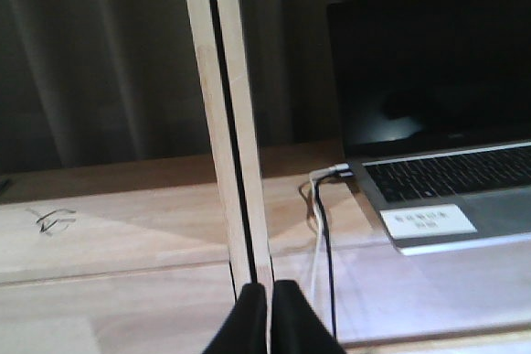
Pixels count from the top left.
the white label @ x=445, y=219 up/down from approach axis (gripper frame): 0.114 m down
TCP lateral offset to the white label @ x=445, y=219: 0.183 m right
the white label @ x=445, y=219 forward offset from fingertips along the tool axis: 0.315 m
